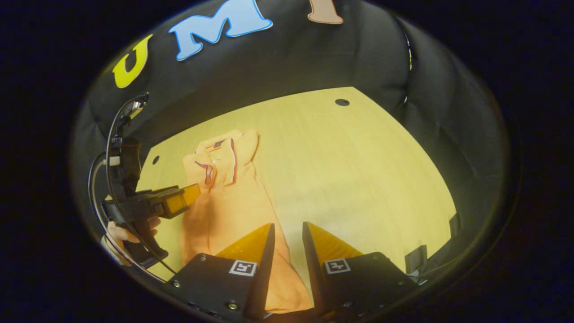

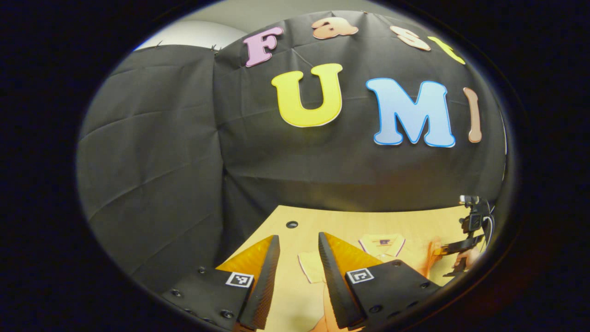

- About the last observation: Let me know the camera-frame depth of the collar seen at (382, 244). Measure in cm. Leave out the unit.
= 42.7
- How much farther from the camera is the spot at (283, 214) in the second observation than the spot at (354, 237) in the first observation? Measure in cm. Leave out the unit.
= 55.7
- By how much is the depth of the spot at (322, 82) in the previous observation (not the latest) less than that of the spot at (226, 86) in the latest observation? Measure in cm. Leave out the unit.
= 47.8
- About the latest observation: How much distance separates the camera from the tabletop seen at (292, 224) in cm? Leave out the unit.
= 66.7
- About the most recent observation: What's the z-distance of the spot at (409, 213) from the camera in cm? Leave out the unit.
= 55.0
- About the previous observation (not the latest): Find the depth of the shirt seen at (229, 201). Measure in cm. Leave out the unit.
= 29.5
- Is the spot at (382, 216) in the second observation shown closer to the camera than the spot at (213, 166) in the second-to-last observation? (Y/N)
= N
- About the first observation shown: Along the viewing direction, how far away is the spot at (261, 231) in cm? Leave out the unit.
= 12.7
